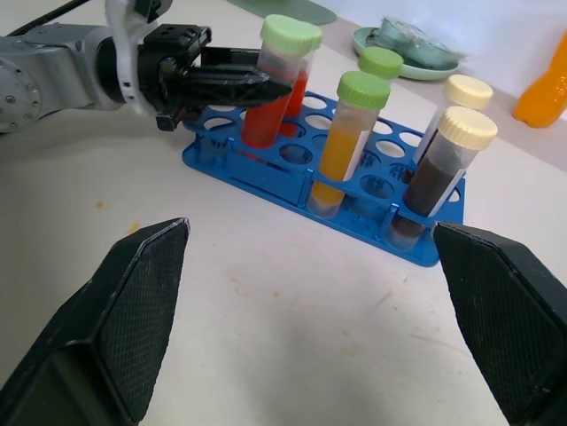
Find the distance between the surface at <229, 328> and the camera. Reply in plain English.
Looking through the camera, the surface at <229, 328> is about 8.6 inches away.

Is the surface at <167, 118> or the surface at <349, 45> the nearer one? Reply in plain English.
For the surface at <167, 118> versus the surface at <349, 45>, closer to the camera is the surface at <167, 118>.

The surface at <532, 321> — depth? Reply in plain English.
The surface at <532, 321> is at a depth of 2.4 inches.

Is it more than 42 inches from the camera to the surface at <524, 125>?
No.

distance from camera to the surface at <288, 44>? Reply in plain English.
From the lens, the surface at <288, 44> is about 10.0 inches away.

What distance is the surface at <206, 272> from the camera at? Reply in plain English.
From the lens, the surface at <206, 272> is about 9.7 inches away.

